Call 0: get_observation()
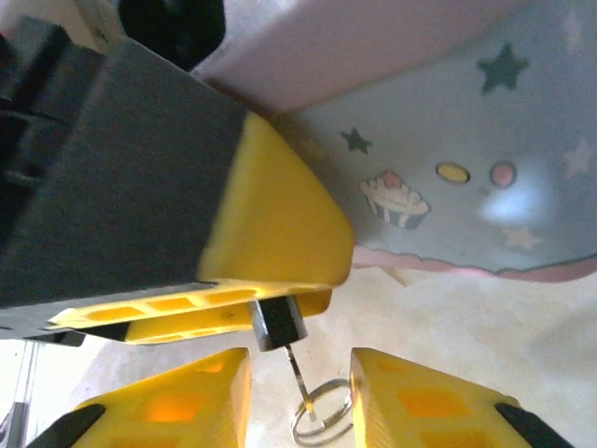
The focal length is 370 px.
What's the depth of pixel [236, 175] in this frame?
6.8 cm
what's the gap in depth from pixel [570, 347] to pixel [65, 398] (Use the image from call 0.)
23.8 cm
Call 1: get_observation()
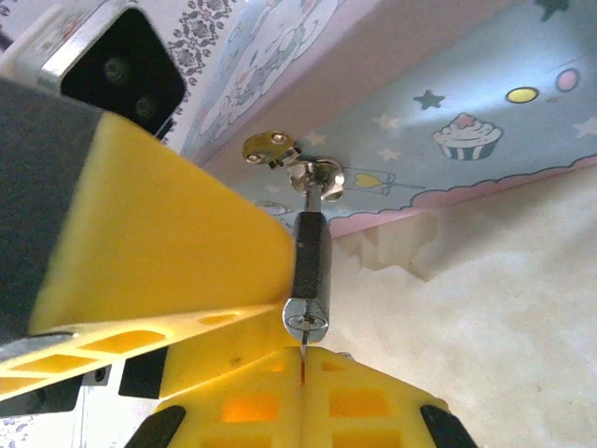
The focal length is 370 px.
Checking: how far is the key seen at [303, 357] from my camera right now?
8.4 cm
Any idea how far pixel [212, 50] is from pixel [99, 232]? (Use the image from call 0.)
10.7 cm
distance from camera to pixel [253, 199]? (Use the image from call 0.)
6.8 cm
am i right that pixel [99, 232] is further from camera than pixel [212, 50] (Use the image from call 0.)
no
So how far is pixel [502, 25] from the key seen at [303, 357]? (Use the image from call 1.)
7.8 cm
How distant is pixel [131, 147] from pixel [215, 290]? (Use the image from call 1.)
2.6 cm
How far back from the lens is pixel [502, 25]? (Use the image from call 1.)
6.6 cm
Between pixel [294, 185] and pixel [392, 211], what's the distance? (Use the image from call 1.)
4.5 cm
